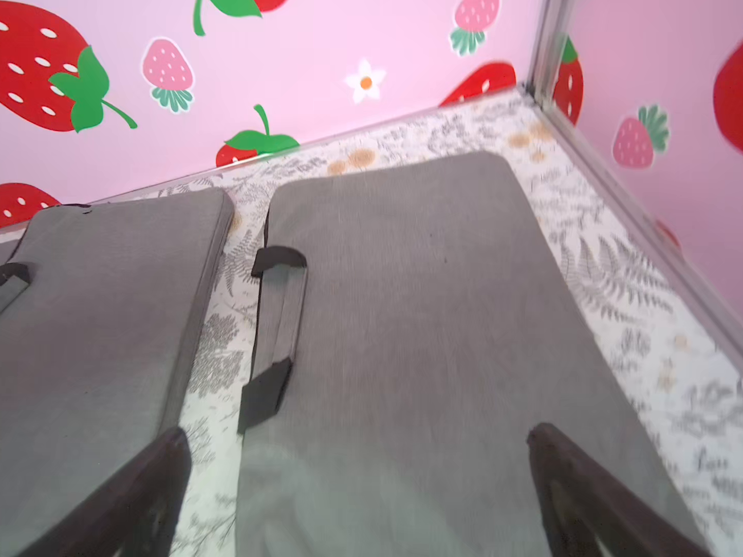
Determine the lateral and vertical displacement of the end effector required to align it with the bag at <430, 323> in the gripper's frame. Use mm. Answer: Move 65 mm right and 109 mm down.
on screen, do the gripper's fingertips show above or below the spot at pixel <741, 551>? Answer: In the photo, the gripper's fingertips are above the spot at pixel <741, 551>.
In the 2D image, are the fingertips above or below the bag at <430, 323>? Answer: The fingertips appear below the bag at <430, 323> in the 2D image.
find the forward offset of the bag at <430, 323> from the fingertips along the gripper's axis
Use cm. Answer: Roughly 20.0 cm.
